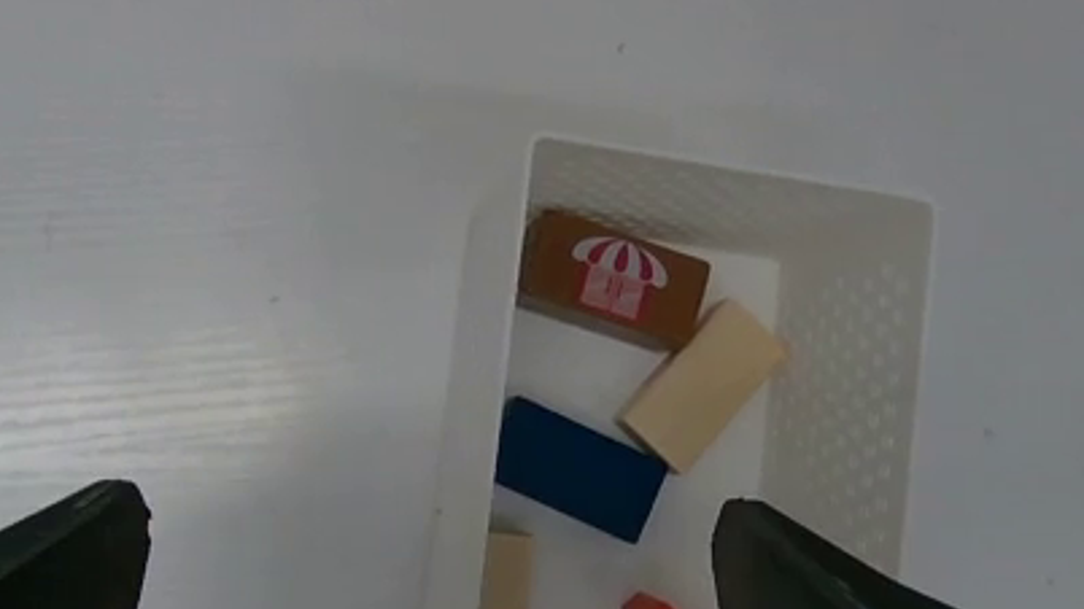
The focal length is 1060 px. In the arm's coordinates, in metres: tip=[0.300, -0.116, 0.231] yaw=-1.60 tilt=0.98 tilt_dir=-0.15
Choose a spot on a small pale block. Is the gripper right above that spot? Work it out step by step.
Small pale block: at (702, 386)
Where the gripper would land: (340, 495)
Gap right in the picture ≈ 0.124 m
Gap up in the picture ≈ 0.039 m
Picture right, in the arm's axes = (cos(yaw), sin(yaw)) = (cos(-1.60), sin(-1.60)) = (-0.029, -1.000)
Picture up, in the arm's axes = (-sin(yaw), cos(yaw)) = (1.000, -0.029)
Move = gap right × picture right + gap up × picture up = 0.124 × (-0.029, -1.000) + 0.039 × (1.000, -0.029) = (0.035, -0.125) m
Target = tip + move = (0.300, -0.116) + (0.035, -0.125) = (0.335, -0.241) m
Distance to move = √(0.035² + (-0.125)²) = 0.130 m
Lined up (within 0.02 m)? 0.130 ≥ 0.02, so no
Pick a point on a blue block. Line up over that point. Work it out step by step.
Blue block: at (559, 464)
Where the gripper would land: (340, 495)
Gap right in the picture ≈ 0.074 m
Gap up in the picture ≈ 0.011 m
Picture right, in the arm's axes = (cos(yaw), sin(yaw)) = (cos(-1.60), sin(-1.60)) = (-0.029, -1.000)
Picture up, in the arm's axes = (-sin(yaw), cos(yaw)) = (1.000, -0.029)
Move = gap right × picture right + gap up × picture up = 0.074 × (-0.029, -1.000) + 0.011 × (1.000, -0.029) = (0.009, -0.074) m
Target = tip + move = (0.300, -0.116) + (0.009, -0.074) = (0.309, -0.190) m
Distance to move = √(0.009² + (-0.074)²) = 0.075 m
Lined up before moving (within 0.02 m)? 0.075 ≥ 0.02, so no
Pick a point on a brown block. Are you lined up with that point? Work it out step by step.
Brown block: at (594, 276)
Where the gripper would land: (340, 495)
Gap right in the picture ≈ 0.082 m
Gap up in the picture ≈ 0.074 m
Picture right, in the arm's axes = (cos(yaw), sin(yaw)) = (cos(-1.60), sin(-1.60)) = (-0.029, -1.000)
Picture up, in the arm's axes = (-sin(yaw), cos(yaw)) = (1.000, -0.029)
Move = gap right × picture right + gap up × picture up = 0.082 × (-0.029, -1.000) + 0.074 × (1.000, -0.029) = (0.072, -0.084) m
Target = tip + move = (0.300, -0.116) + (0.072, -0.084) = (0.372, -0.200) m
Distance to move = √(0.072² + (-0.084)²) = 0.111 m
Lined up (within 0.02 m)? 0.111 ≥ 0.02, so no
